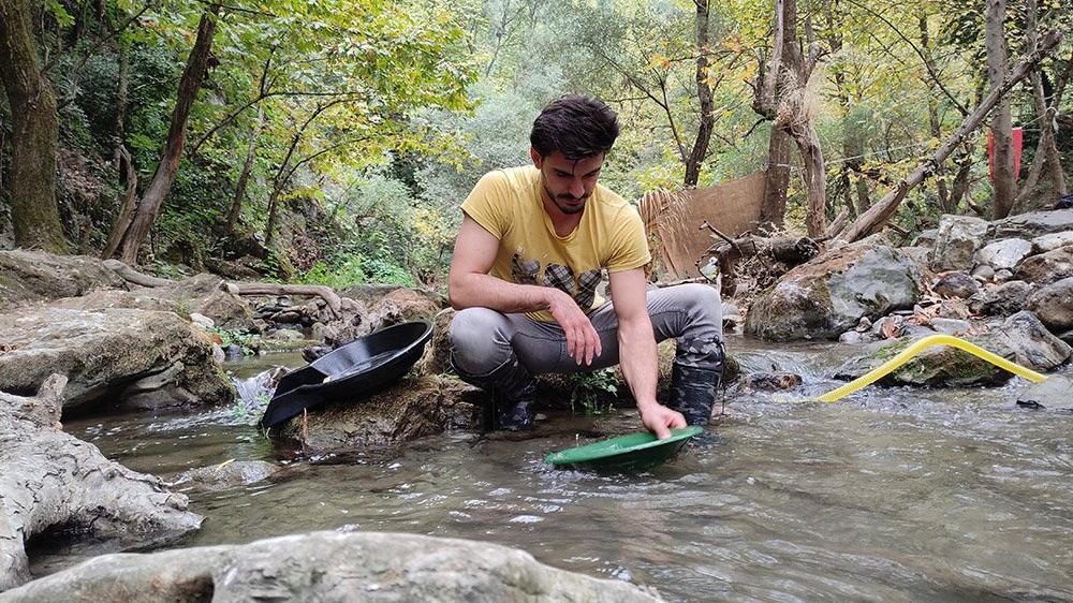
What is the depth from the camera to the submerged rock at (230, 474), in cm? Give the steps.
Edge pixels: (171, 480), (278, 467)
Physical span across the view ~ 37.4 cm
Apparent span = sqrt((278 - 171)**2 + (480 - 467)**2) = 108 px
Focal length ~ 680 px
Depth = focal length * physical span / apparent span = 680 * 37.4 / 108 = 235.5 cm
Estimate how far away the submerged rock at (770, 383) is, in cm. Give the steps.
Edge pixels: (738, 384), (803, 380)
Physical span across the view ~ 40.0 cm
Apparent span = sqrt((803 - 738)**2 + (384 - 380)**2) = 65 px
Depth = focal length * physical span / apparent span = 680 * 40.0 / 65 = 418.5 cm
